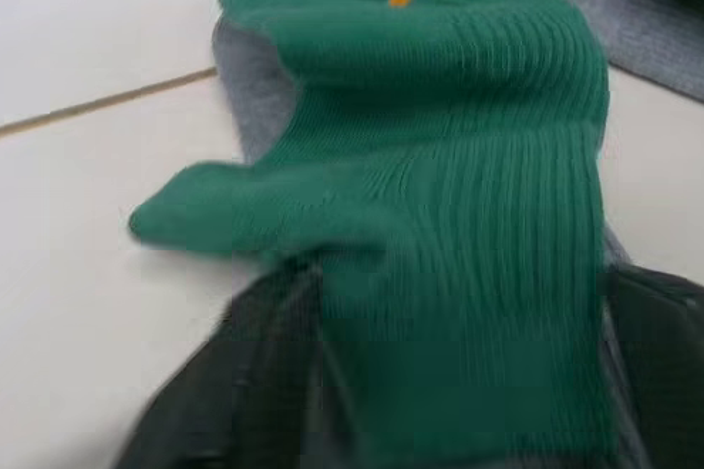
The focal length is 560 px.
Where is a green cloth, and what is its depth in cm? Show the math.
Position in the image: (431, 169)
Endpoints: (167, 185), (597, 178)
Size in pixels = sqrt((597 - 167)^2 + (185 - 178)^2) = 430 px
Real size ≈ 8.4 cm
Depth = focal length * real size / size in pixels = 560 * 8.4 / 430 = 10.9 cm
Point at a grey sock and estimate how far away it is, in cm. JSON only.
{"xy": [696, 14], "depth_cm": 17.8}
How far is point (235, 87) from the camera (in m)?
0.132
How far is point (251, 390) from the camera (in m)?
0.061
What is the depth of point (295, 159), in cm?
11.5
